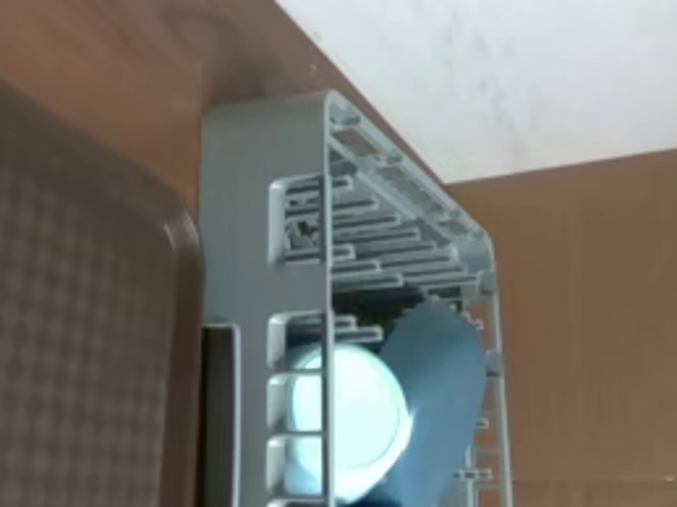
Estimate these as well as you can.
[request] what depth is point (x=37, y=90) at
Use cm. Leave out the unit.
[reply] 47
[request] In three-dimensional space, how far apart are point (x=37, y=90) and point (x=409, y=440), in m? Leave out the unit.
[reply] 0.38
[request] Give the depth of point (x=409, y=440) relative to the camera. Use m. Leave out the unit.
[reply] 0.67
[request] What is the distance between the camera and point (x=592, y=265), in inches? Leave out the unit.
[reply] 44
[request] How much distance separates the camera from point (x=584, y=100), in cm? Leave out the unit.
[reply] 100
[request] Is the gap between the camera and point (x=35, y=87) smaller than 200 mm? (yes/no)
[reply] No
